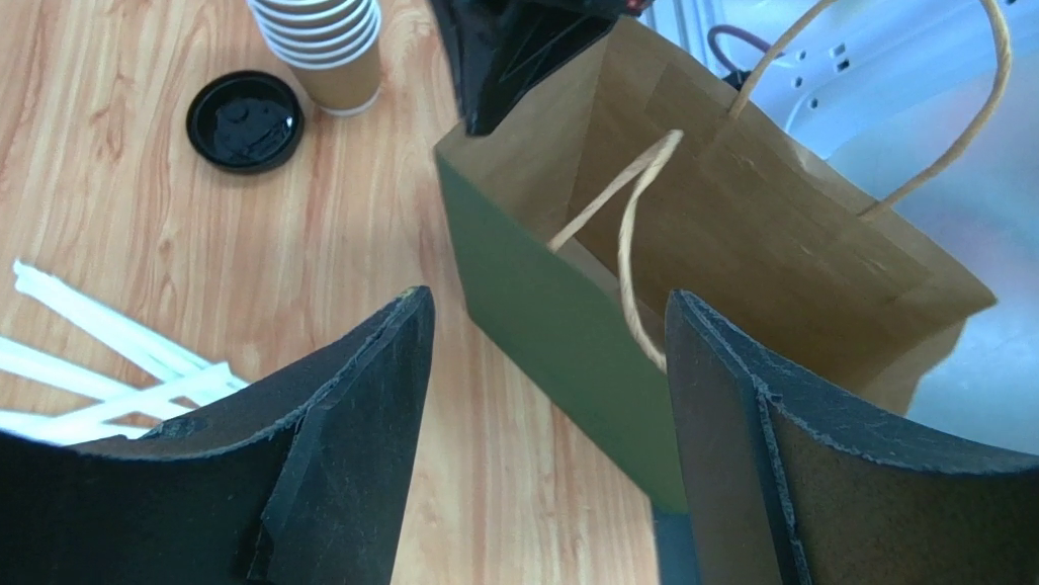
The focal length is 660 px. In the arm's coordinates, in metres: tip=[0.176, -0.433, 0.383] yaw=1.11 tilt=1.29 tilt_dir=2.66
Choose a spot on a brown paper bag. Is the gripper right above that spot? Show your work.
Brown paper bag: pixel (630, 97)
Spot straight below the gripper: (528, 455)
Offset right in the picture ≈ 0.051 m
Offset up in the picture ≈ 0.170 m
Picture right, in the arm's axes = (cos(yaw), sin(yaw)) = (cos(1.11), sin(1.11)) = (0.445, 0.896)
Picture up, in the arm's axes = (-sin(yaw), cos(yaw)) = (-0.896, 0.445)
Move = offset right · picture right + offset up · picture up = 0.051 · (0.445, 0.896) + 0.170 · (-0.896, 0.445) = (-0.130, 0.121) m
New position = tip + move = (0.176, -0.433) + (-0.130, 0.121) = (0.046, -0.312) m
Distance to move = √((-0.130)² + 0.121²) = 0.178 m
Lined up (within 0.02 m)? 0.178 ≥ 0.02, so no
